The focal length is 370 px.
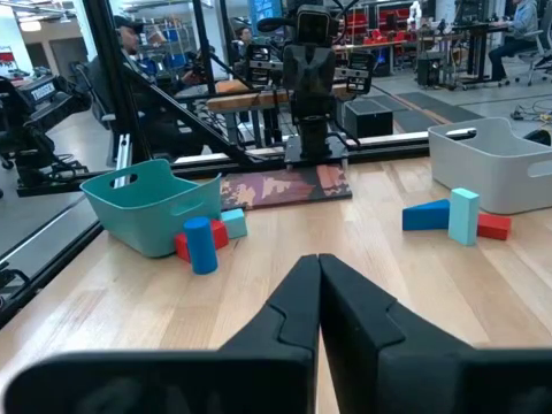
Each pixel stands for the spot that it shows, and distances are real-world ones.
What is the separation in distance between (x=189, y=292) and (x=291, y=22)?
42.4 cm

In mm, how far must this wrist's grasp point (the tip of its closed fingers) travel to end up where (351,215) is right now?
426

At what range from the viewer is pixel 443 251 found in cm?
41.3

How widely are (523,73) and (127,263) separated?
670.4 centimetres

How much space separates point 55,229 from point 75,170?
2230 millimetres

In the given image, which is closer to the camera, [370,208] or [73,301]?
[73,301]

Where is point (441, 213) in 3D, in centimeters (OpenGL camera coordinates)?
(20.2, -0.8, -44.6)

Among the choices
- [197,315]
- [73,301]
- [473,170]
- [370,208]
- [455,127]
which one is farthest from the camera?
[455,127]

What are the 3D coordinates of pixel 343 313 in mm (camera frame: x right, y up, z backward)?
(14, -22, -76)

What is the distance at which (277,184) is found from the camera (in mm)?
659

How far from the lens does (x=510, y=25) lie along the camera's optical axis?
4910mm

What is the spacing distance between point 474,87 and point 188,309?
5.914m

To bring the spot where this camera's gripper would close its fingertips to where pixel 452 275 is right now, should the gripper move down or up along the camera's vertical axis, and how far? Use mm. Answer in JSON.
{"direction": "down", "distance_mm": 52}

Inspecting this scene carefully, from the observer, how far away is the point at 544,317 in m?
0.304

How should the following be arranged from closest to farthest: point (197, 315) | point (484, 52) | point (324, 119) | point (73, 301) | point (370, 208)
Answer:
1. point (197, 315)
2. point (73, 301)
3. point (370, 208)
4. point (324, 119)
5. point (484, 52)

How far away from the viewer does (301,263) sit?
0.095 meters

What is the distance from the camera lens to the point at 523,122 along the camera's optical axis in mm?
3628

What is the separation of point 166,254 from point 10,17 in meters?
4.885

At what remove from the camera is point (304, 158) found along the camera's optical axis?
72.4cm

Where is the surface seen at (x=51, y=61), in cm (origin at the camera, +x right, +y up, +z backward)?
(-256.9, 166.4, -427.9)

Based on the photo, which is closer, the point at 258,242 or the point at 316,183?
the point at 258,242

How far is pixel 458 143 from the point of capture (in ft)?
1.664

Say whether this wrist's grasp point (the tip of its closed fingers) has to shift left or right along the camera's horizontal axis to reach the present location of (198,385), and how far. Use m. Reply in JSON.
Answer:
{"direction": "left", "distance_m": 0.021}

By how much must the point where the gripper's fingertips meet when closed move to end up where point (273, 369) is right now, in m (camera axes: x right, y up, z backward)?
(-0.014, 0.003, 0.076)

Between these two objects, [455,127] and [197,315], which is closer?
[197,315]

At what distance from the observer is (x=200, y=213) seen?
491 millimetres

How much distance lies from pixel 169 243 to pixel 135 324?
0.128 metres
